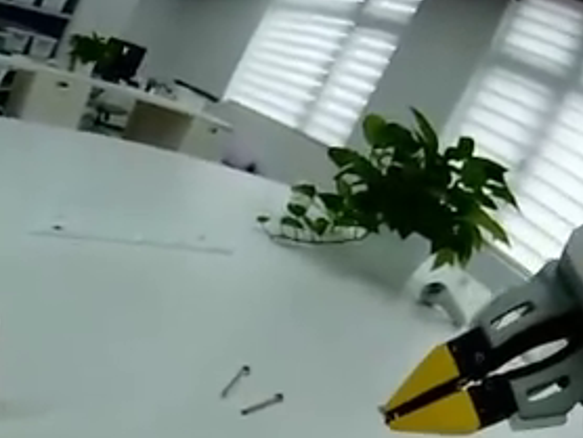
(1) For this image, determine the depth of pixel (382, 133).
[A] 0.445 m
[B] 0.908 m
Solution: B
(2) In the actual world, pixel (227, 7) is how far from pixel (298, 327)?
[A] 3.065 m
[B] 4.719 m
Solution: B
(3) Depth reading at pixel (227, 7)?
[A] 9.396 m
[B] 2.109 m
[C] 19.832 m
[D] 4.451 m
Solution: D
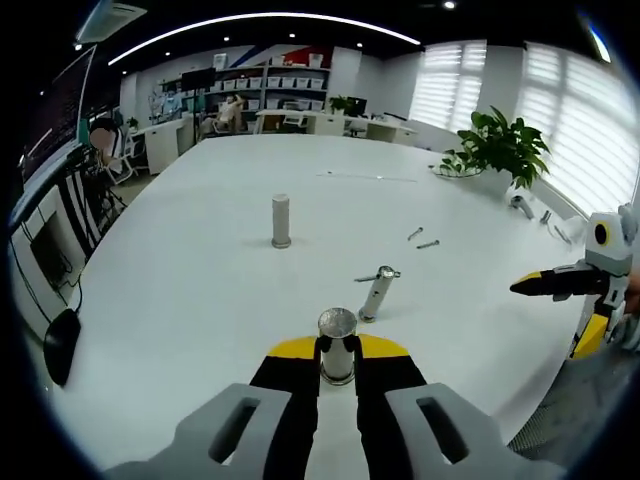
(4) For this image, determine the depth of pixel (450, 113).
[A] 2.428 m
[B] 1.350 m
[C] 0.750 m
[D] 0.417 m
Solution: A
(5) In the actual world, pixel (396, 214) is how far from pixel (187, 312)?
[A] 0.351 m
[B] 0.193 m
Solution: A
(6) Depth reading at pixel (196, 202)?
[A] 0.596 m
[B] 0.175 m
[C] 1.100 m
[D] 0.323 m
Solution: D
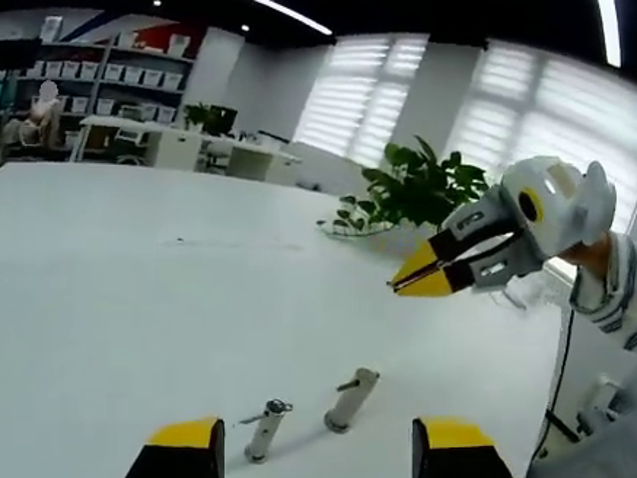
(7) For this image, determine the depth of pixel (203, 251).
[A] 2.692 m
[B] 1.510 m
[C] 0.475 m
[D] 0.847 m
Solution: C
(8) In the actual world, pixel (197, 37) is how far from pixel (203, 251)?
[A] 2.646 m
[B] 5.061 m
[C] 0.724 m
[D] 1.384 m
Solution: B
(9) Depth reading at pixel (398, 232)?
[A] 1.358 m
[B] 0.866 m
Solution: B
